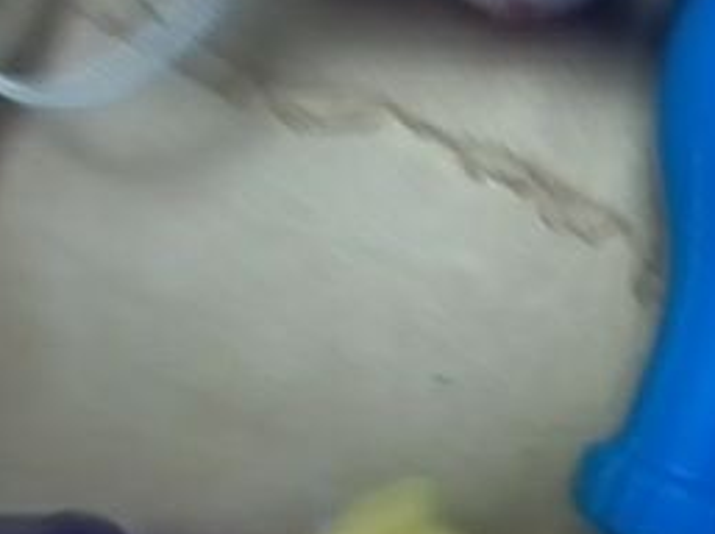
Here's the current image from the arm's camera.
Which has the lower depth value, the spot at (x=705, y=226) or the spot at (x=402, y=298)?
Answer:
spot at (x=705, y=226)
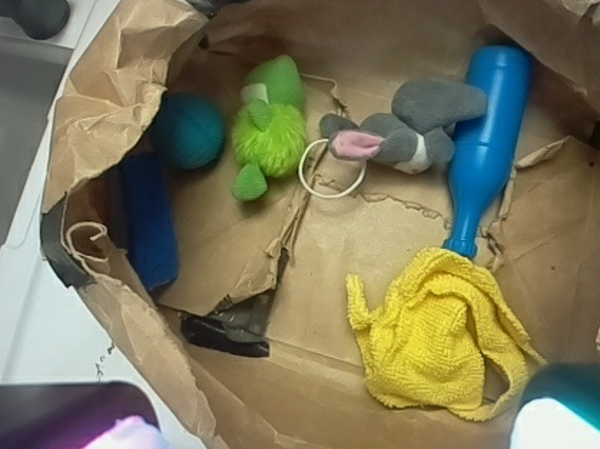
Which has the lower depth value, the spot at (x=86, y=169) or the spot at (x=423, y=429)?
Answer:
spot at (x=86, y=169)
